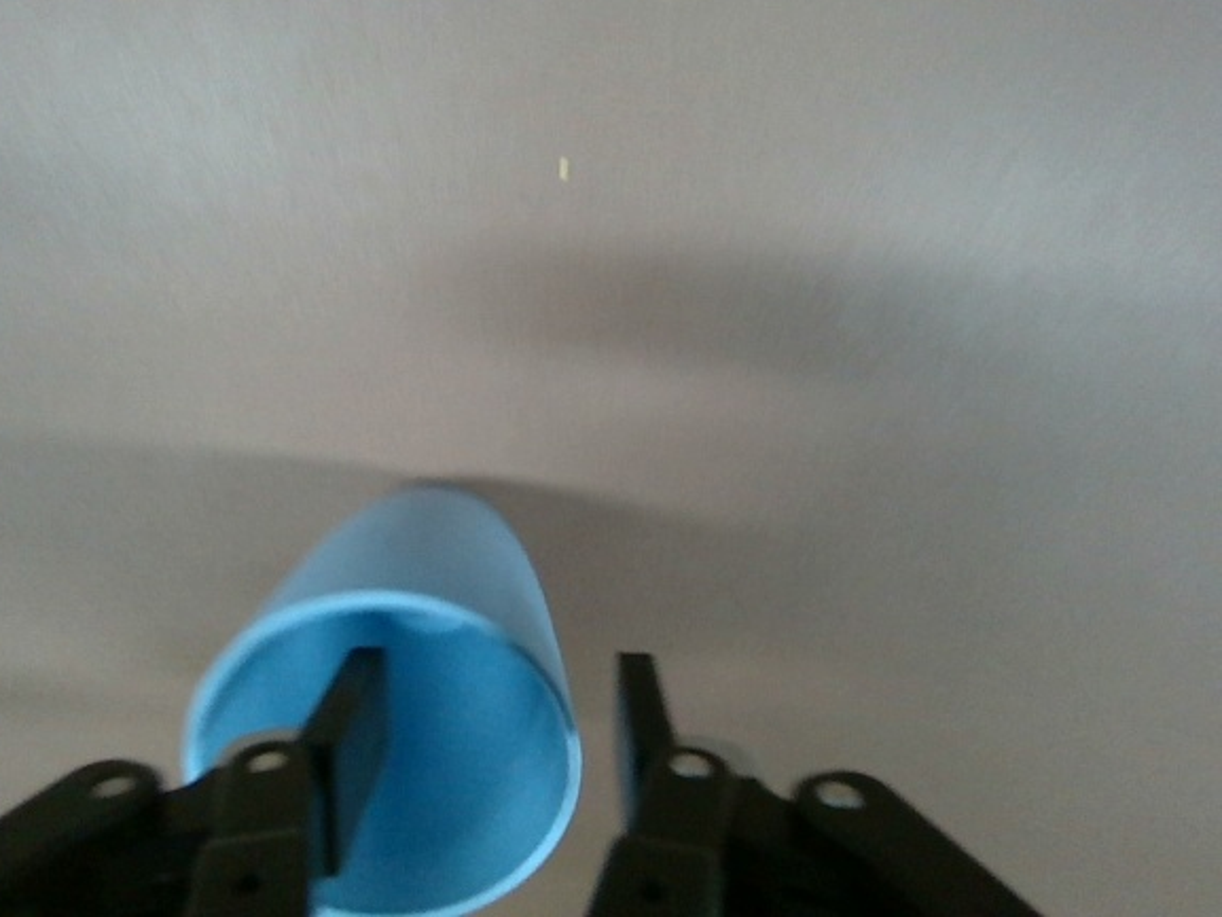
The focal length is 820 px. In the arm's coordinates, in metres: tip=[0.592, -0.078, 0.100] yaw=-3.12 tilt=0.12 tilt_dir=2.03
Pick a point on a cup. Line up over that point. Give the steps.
Cup: at (424, 718)
Spot straight below the gripper: (502, 548)
Error right in the picture: about -0.022 m
Error up in the picture: about -0.033 m
Picture right, in the arm's axes = (cos(yaw), sin(yaw)) = (cos(-3.12), sin(-3.12)) = (-1.000, -0.022)
Picture up, in the arm's axes = (-sin(yaw), cos(yaw)) = (0.022, -1.000)
Move = error right * picture right + error up * picture up = -0.022 * (-1.000, -0.022) + (-0.033) * (0.022, -1.000) = (0.021, 0.033) m
Target = tip + move = (0.592, -0.078) + (0.021, 0.033) = (0.613, -0.045) m
Distance to move = sqrt(0.021^2 + 0.033^2) = 0.039 m
Lined up to begin with (within 0.02 m)? 0.039 >= 0.02, so no
